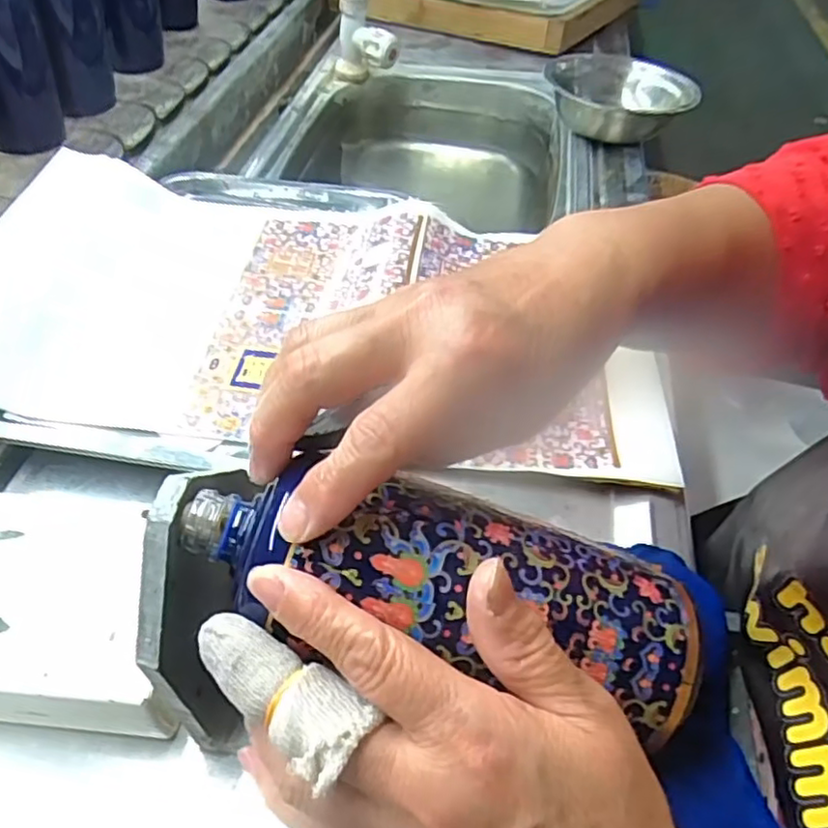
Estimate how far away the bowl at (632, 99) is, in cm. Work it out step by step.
Edge pixels: (555, 99), (701, 99)
Physical size ≈ 16.5 cm
Size in the image = 701 - 555 = 146 px
Focal length ≈ 650 px
Depth = focal length × physical size / size in the image = 650 × 16.5 / 146 = 73.5 cm
